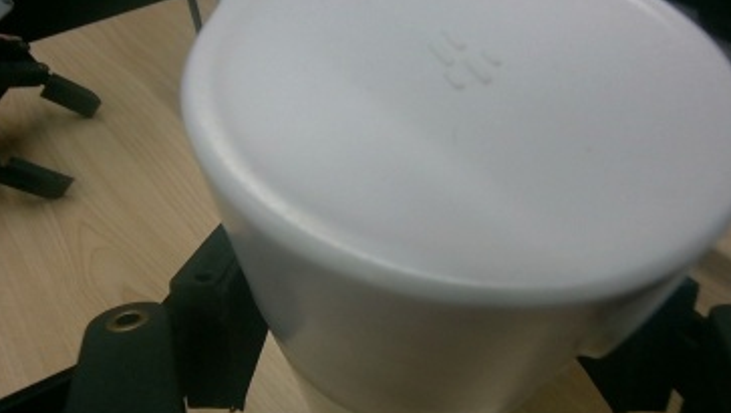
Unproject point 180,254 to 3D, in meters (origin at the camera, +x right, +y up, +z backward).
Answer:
(-0.121, -0.032, -0.288)

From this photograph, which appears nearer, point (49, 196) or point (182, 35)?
point (49, 196)

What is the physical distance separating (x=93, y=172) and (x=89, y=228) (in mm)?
56

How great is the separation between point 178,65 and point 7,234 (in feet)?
0.693

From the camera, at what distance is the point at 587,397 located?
229 mm

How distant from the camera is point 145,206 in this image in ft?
1.032

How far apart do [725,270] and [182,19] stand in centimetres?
54.4

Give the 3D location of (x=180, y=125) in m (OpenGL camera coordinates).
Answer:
(-0.156, 0.068, -0.370)

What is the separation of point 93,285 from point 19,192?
0.114 m

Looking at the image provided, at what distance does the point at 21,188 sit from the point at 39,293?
79mm

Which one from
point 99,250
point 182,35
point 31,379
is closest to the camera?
point 31,379

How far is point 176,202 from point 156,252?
0.043 m

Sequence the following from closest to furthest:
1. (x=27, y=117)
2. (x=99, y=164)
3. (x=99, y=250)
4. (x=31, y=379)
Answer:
(x=31, y=379), (x=99, y=250), (x=99, y=164), (x=27, y=117)

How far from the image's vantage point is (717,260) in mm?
284

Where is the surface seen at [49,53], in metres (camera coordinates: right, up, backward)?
(-0.319, 0.155, -0.439)

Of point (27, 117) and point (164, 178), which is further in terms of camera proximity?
point (27, 117)

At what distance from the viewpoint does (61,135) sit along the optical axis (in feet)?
1.185

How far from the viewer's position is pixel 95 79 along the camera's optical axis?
41.1 cm

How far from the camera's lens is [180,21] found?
48.2cm

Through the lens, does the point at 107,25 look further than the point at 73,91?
Yes

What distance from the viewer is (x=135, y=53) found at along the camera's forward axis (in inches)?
17.27

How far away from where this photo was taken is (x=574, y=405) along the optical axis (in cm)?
22.7

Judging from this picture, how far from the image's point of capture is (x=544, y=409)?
22.5cm
